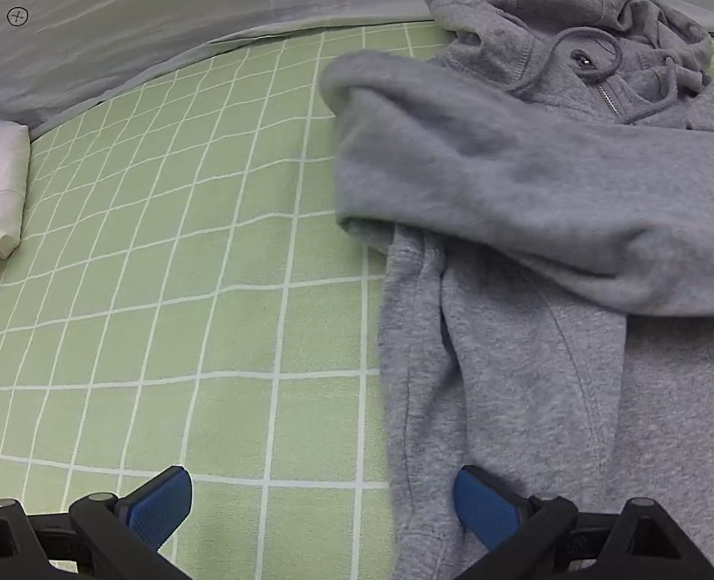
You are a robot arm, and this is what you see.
The surface at (375, 14) sits 0.369 metres from the camera.
The surface at (145, 338) sits 0.218 metres from the camera.
The surface at (1, 463) sits 0.195 metres from the camera.
The surface at (539, 64) sits 0.242 metres from the camera.
The surface at (189, 338) sits 0.212 metres from the camera.
The surface at (394, 357) sits 0.171 metres from the camera.
The picture puts the surface at (214, 329) at a depth of 0.210 metres.
